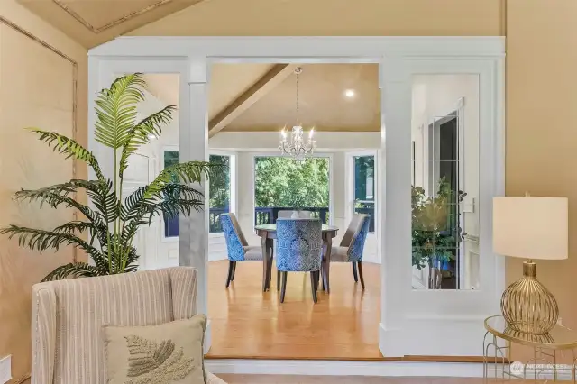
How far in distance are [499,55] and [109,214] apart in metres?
2.95

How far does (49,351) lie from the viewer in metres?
1.39

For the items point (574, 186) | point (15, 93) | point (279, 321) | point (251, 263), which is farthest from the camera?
point (251, 263)

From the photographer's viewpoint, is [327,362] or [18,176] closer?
[18,176]

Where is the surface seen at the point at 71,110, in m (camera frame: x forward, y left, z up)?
(2.50, 1.58, 0.59)

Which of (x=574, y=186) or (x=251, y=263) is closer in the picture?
(x=574, y=186)

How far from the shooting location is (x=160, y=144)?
10.3 feet

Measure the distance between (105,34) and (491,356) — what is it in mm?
3741

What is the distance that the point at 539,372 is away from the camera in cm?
244

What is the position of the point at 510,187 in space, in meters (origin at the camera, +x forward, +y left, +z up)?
(2.56, -1.65, 0.04)

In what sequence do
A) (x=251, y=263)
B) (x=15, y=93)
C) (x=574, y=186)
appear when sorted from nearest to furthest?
(x=15, y=93) < (x=574, y=186) < (x=251, y=263)

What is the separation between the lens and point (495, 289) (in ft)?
8.49

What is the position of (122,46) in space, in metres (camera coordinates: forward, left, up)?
(2.65, 1.28, 1.12)

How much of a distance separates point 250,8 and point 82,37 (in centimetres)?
125

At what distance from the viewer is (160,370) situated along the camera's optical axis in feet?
4.84

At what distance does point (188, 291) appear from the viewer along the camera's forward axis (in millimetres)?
1737

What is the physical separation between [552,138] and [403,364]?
78.4 inches

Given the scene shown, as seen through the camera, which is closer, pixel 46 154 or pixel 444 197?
pixel 46 154

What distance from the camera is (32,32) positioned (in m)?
2.13

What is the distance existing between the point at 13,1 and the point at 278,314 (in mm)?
3120

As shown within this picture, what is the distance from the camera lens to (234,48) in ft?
8.74

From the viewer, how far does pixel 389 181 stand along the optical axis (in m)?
2.65

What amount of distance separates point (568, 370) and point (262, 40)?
3306 millimetres
